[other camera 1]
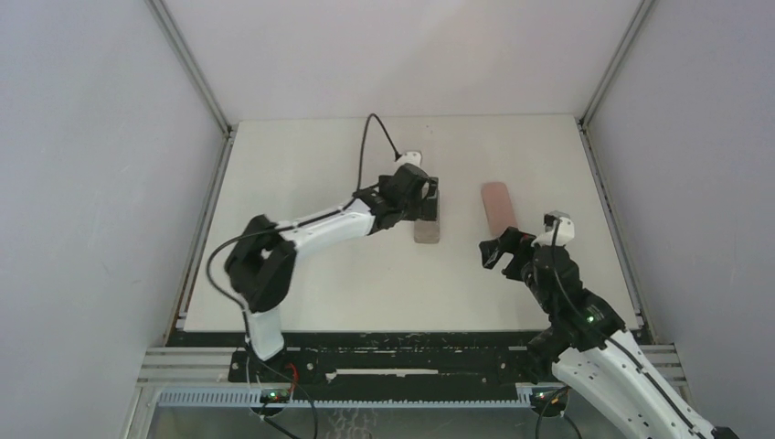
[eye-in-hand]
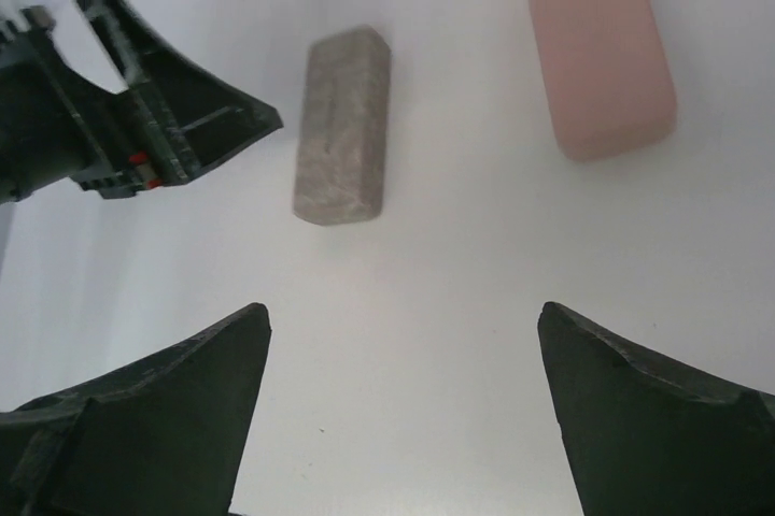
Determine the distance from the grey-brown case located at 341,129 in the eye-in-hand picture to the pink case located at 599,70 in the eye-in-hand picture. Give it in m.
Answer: approximately 0.187m
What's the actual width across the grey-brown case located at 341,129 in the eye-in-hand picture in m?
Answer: approximately 0.072m
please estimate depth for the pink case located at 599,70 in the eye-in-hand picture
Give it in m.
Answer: approximately 0.281m
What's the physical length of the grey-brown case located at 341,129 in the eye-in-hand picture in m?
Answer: approximately 0.162m
